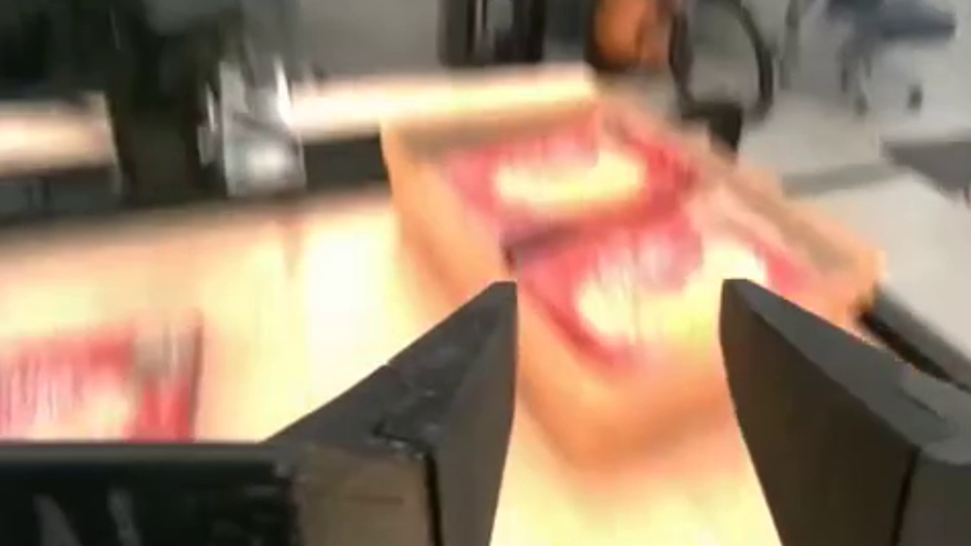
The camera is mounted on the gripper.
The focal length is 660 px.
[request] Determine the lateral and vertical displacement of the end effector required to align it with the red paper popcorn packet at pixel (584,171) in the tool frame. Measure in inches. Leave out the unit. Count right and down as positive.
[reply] (0.3, 3.4)
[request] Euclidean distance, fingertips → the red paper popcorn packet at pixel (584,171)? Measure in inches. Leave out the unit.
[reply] 13.0
